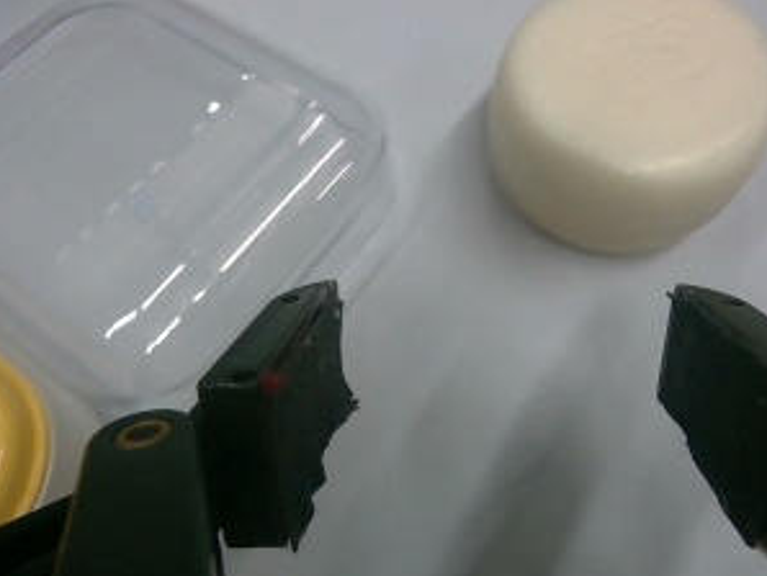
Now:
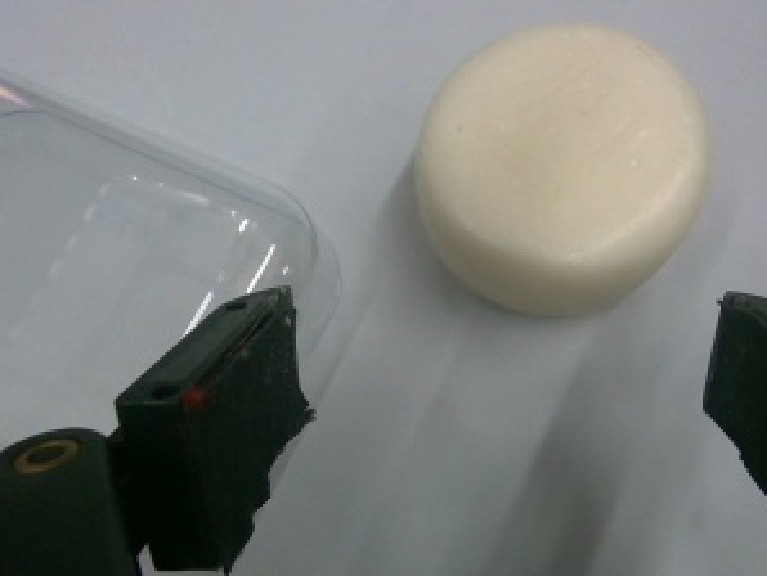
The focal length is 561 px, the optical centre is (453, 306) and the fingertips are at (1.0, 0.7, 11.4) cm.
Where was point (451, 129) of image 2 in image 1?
[539, 43]
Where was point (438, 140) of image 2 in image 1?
[526, 49]
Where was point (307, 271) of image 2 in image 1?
[369, 171]
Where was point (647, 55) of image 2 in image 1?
[732, 9]
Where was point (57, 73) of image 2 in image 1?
out of view
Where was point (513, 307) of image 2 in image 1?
[561, 234]
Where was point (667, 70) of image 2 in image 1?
[749, 25]
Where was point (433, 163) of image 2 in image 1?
[518, 67]
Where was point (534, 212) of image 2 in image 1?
[608, 122]
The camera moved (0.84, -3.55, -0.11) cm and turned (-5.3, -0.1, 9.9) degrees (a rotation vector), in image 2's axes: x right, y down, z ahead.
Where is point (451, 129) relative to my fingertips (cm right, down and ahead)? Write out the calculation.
In image 1: (539, 43)
Lens distortion: small
Without the rotation = (539, 43) rotated by (5.3, 0.1, -9.9) degrees = (491, -35)
Shift in y = -35 − 129 = -164 px
Pixels from centre = -35 − 306 = -341 px
Depth = (focal length × move down − pixels from centre × move ahead) ÷ shift = (561 × (-3.55) − (-341) × (-0.11)) ÷ (-164) = (-1991.55 − 37.51) ÷ (-164) = -2029.06 ÷ (-164) = 12.4 cm
Right of the camera = (x − centre x) × depth ÷ focal length = (451 − 453) × 12.4 ÷ 561 = 0.0 cm
Down from the camera = (y − centre y) × depth ÷ focal length = (129 − 306) × 12.4 ÷ 561 = -3.9 cm
Offset = (right, down, depth) − fingertips = (0.0, -3.9, 12.4) − (1.0, 0.7, 11.4) = (-1.0, -4.6, 1.0) cm
Would closing now pinch that exact spot? no
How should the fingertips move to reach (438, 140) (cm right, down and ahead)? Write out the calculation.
In image 1: (526, 49)
Lens distortion: small
Without the rotation = (526, 49) rotated by (5.3, 0.1, -9.9) degrees = (478, -26)
Shift in y = -26 − 140 = -166 px
Pixels from centre = -26 − 306 = -332 px
Depth = (focal length × move down − pixels from centre × move ahead) ÷ shift = (561 × (-3.55) − (-332) × (-0.11)) ÷ (-166) = (-1991.55 − 36.52) ÷ (-166) = -2028.07 ÷ (-166) = 12.2 cm
Right of the camera = (x − centre x) × depth ÷ focal length = (438 − 453) × 12.2 ÷ 561 = -0.3 cm
Down from the camera = (y − centre y) × depth ÷ focal length = (140 − 306) × 12.2 ÷ 561 = -3.6 cm
Offset = (right, down, depth) − fingertips = (-0.3, -3.6, 12.2) − (1.0, 0.7, 11.4) = (-1.3, -4.3, 0.8) cm
Would closing now pinch that exact spot? no
